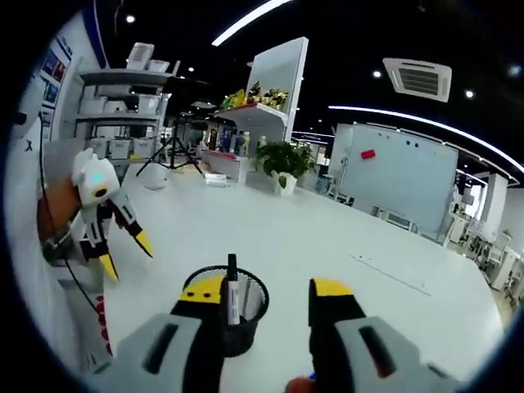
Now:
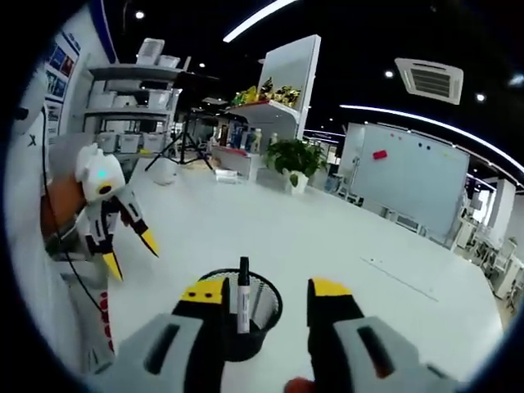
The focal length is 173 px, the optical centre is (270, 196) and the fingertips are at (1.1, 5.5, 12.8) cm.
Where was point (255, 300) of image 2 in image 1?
[244, 297]
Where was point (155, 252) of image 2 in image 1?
[150, 253]
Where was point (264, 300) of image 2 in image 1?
[253, 295]
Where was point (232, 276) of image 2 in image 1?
[222, 273]
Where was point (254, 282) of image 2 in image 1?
[242, 278]
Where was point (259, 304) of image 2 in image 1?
[248, 300]
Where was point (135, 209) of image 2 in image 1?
[129, 211]
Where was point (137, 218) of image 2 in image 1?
[132, 220]
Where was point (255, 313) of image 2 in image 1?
[245, 308]
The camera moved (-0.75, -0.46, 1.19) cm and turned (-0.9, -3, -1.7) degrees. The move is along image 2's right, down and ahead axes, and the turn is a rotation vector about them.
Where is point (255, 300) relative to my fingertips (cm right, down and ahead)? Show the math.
In image 1: (244, 297)
Lens distortion: too large to triangulate
Estimated depth ~ 18.3 cm
Right of the camera ~ -1.9 cm
Down from the camera ~ 12.7 cm
From the fingertips = (right, down, depth) - fingertips = (-1.9, 12.7, 18.3) - (1.1, 5.5, 12.8) = (-3.0, 7.2, 5.5) cm
Would the fingertips close on that exact spot? no
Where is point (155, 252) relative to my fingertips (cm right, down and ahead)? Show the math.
In image 1: (150, 253)
Lens distortion: too large to triangulate
Estimated depth ~ 22.7 cm
Right of the camera ~ -18.9 cm
Down from the camera ~ 9.2 cm
From the fingertips = (right, down, depth) - fingertips = (-18.9, 9.2, 22.7) - (1.1, 5.5, 12.8) = (-20.0, 3.7, 9.9) cm
Would the fingertips close on that exact spot? no
